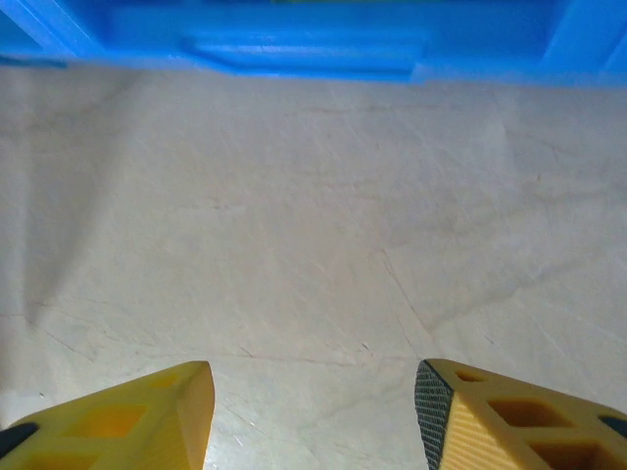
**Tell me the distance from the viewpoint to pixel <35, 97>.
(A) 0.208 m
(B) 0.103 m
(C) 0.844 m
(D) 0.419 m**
A

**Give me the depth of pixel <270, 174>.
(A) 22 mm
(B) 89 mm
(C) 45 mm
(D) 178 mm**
D

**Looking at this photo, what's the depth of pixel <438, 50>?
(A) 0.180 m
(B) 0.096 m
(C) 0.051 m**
B

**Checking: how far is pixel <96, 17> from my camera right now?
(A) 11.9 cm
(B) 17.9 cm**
A

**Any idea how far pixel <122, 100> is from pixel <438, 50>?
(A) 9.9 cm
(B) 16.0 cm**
B

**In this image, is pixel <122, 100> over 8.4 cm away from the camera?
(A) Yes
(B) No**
A

